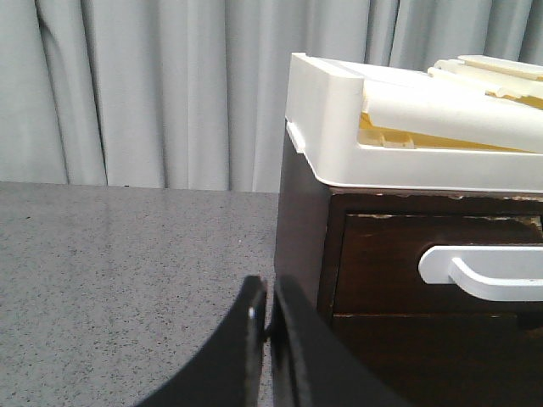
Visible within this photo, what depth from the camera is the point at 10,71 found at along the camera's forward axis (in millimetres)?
693

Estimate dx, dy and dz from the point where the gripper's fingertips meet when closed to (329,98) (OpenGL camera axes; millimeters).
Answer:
(37, 89, -153)

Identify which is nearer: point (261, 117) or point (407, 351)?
point (407, 351)

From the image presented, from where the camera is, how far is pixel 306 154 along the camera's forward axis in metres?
0.334

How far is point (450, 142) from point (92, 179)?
0.669 metres

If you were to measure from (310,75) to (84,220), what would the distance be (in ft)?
1.542

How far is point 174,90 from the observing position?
725mm

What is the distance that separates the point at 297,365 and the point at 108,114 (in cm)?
72.9

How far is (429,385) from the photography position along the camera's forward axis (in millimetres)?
330

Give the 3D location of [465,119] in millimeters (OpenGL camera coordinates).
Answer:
(123, 43, -269)

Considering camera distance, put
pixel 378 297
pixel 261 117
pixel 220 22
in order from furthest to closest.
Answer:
pixel 261 117, pixel 220 22, pixel 378 297

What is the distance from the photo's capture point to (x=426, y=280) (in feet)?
0.963

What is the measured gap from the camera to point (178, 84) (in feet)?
2.359

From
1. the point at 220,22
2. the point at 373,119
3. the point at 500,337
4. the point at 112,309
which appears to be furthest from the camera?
the point at 220,22

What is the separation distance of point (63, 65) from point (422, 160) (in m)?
0.643

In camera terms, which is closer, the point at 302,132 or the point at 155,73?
the point at 302,132

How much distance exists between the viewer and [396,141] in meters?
0.276

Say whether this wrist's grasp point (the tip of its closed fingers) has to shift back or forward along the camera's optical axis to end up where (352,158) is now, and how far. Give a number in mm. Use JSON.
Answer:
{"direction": "forward", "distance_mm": 155}

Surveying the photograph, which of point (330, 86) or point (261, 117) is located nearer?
point (330, 86)

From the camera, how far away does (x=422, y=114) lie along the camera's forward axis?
0.265 m

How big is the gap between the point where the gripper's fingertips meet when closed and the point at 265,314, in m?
0.027

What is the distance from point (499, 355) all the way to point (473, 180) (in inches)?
5.77

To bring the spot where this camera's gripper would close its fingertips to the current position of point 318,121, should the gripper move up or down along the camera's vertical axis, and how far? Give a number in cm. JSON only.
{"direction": "up", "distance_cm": 7.9}

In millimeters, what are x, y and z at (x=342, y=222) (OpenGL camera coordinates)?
(47, -24, -276)

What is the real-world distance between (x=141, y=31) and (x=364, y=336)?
0.584 m

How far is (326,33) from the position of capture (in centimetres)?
68.7

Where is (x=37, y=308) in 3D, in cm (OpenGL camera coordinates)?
(-25.4, -13.2, -45.8)
